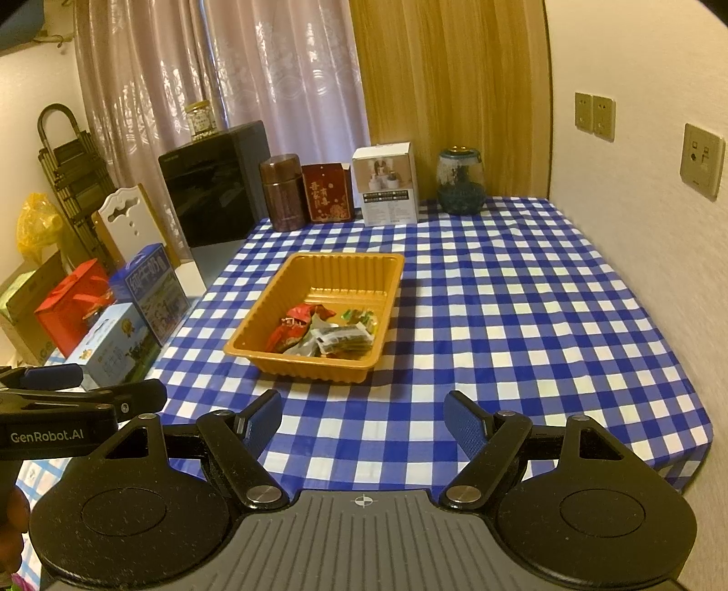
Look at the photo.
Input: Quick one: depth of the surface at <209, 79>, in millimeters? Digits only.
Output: 1348
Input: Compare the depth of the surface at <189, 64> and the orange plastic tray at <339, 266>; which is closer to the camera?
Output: orange plastic tray at <339, 266>
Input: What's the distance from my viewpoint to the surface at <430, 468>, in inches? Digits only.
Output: 13.1
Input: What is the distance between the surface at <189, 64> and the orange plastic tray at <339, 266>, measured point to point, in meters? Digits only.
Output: 1.685
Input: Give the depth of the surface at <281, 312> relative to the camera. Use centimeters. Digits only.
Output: 55.7
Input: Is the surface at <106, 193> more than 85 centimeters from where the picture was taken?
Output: Yes.
